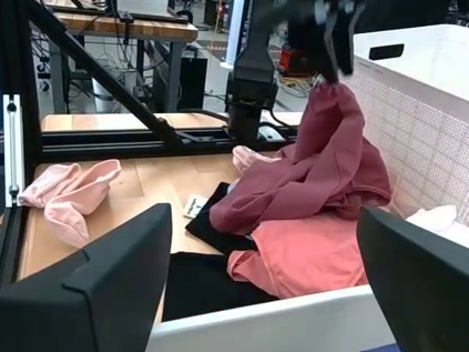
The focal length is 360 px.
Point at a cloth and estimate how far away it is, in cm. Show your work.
Location: (327, 173)
Opposite edges: (220, 201), (365, 139)
Apparent size = √((365 − 220)² + (201 − 139)²) = 158 px
True size ≈ 18.0 cm
Depth = focal length × true size / apparent size = 360 × 18.0 / 158 = 41.0 cm
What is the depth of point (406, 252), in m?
0.082
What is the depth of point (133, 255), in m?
0.073
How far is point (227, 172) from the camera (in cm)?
59.6
